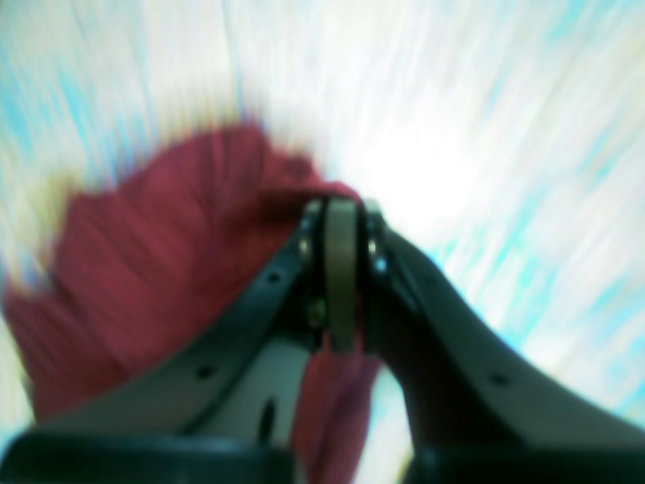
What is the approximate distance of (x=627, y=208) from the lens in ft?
0.77

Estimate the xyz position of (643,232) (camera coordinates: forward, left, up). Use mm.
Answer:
(227, -213, 6)

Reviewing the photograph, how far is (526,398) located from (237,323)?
5.0cm

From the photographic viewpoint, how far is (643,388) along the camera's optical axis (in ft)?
0.65

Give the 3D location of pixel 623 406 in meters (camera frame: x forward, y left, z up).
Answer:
(0.199, -0.174, -0.095)

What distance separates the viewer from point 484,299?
23.7 centimetres

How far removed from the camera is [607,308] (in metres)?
0.22

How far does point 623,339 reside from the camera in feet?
0.69

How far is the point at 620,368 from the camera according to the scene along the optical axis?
0.677 ft

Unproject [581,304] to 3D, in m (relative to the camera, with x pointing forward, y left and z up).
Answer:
(0.224, -0.166, -0.040)

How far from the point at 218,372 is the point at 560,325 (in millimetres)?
237

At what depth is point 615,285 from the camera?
8.75 inches

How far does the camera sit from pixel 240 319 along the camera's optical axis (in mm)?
72

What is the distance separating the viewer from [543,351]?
220 mm
